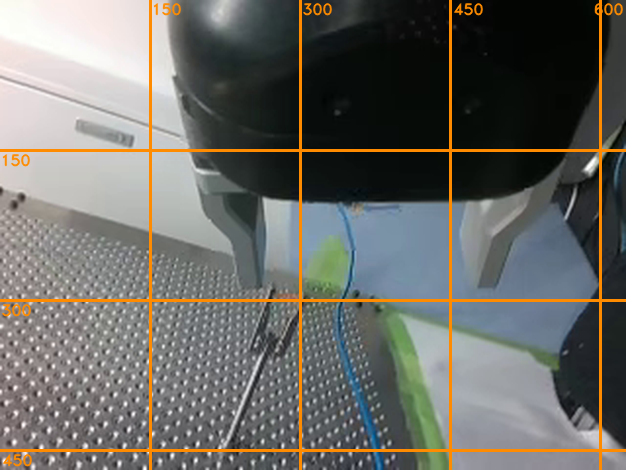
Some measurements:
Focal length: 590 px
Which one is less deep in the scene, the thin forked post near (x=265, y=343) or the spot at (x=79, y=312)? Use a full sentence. Of the thin forked post near (x=265, y=343) and the spot at (x=79, y=312), nearest the camera position is the thin forked post near (x=265, y=343).
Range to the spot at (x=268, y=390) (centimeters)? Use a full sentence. As far as I can tell, the spot at (x=268, y=390) is 62.5 cm from the camera.
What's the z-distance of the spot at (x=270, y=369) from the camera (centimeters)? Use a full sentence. The camera sees the spot at (x=270, y=369) at a depth of 66.1 cm.
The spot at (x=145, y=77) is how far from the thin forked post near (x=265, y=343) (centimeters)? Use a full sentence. Going straight from the thin forked post near (x=265, y=343) to the spot at (x=145, y=77) covers 110.7 cm.
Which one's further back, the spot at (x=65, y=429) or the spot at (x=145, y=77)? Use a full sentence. Checking the spot at (x=65, y=429) against the spot at (x=145, y=77), the farther from the camera turns out to be the spot at (x=145, y=77).
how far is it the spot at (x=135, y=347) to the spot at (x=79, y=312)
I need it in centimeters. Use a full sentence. Going straight from the spot at (x=135, y=347) to the spot at (x=79, y=312) covers 7.7 cm.
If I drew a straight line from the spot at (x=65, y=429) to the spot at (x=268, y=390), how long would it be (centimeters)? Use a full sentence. Going straight from the spot at (x=65, y=429) to the spot at (x=268, y=390) covers 20.9 cm.
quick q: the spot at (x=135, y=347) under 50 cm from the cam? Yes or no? No.
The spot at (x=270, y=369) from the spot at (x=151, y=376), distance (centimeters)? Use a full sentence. The distance of the spot at (x=270, y=369) from the spot at (x=151, y=376) is about 13.7 cm.
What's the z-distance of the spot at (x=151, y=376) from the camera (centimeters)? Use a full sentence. The estimated depth of the spot at (x=151, y=376) from the camera is 58.1 cm.
